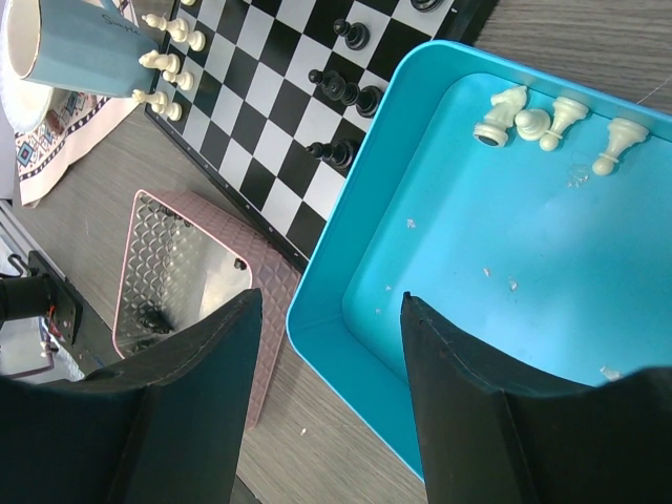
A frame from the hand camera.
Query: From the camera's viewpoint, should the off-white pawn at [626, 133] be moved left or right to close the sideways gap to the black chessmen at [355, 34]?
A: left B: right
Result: A: left
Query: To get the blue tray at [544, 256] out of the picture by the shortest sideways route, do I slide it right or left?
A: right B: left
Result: A: right
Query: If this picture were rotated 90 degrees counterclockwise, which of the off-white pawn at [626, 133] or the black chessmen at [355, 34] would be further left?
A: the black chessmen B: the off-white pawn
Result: A: the black chessmen
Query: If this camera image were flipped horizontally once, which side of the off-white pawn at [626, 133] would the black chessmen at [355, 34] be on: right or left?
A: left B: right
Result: B: right
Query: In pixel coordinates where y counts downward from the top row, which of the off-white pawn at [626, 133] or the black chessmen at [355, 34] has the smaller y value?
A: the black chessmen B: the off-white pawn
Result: A: the black chessmen
